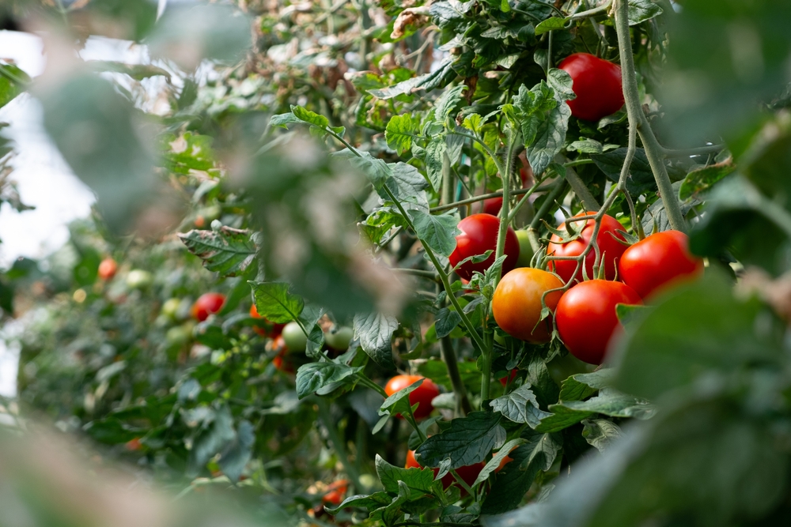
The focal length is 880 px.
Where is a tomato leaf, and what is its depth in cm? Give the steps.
Position in the image: (463, 441)
Opposite edges: (418, 460), (501, 426)
Size in pixels = sqrt((501 - 418)**2 + (460 - 426)**2) = 90 px
Real size ~ 8.6 cm
Depth = focal length * real size / size in pixels = 880 * 8.6 / 90 = 84.1 cm
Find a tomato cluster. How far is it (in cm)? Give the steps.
Position in the image: (590, 295)
Opposite edges: (497, 322), (686, 248)
Size in pixels = sqrt((686 - 497)**2 + (322 - 248)**2) = 203 px
Real size ~ 17.7 cm
Depth = focal length * real size / size in pixels = 880 * 17.7 / 203 = 76.7 cm
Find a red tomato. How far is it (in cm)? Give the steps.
Position in the image: (659, 263)
Opposite edges: (618, 275), (700, 258)
Size in pixels = sqrt((700 - 618)**2 + (275 - 258)**2) = 84 px
Real size ~ 6.9 cm
Depth = focal length * real size / size in pixels = 880 * 6.9 / 84 = 72.3 cm
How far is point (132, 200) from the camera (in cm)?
39.8
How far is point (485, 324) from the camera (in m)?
0.89
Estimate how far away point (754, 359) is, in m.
0.45
